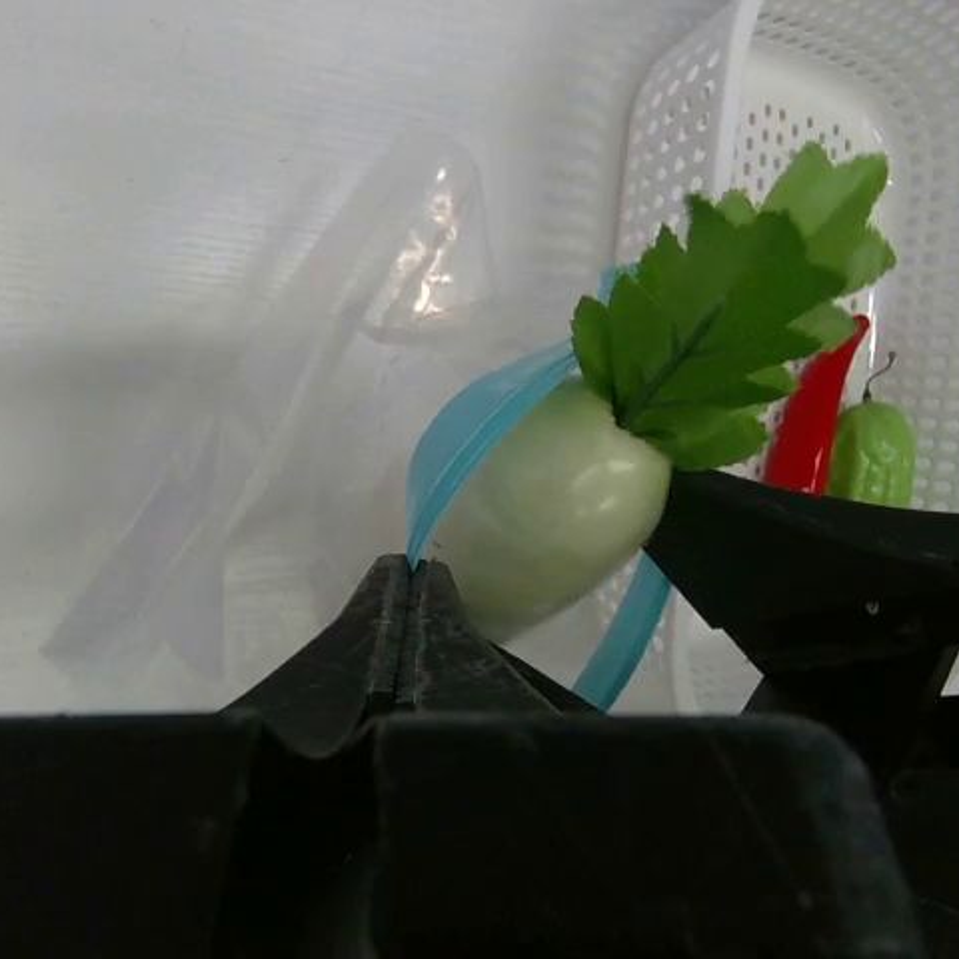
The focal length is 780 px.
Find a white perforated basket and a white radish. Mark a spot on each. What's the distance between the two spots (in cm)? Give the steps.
White perforated basket: at (946, 84), depth ≈ 39.1 cm
White radish: at (564, 500), depth ≈ 14.9 cm
Difference across the image ≈ 31.1 cm
Depth difference = 39.1 − 14.9 = 24.2 cm
Total distance = √(difference across the image² + depth difference²) = √(31.1² + 24.2²) = 39.4 cm
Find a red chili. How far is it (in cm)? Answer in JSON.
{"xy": [800, 458], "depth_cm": 41.1}
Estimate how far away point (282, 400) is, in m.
0.304
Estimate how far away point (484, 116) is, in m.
0.323
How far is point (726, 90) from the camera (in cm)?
27.2
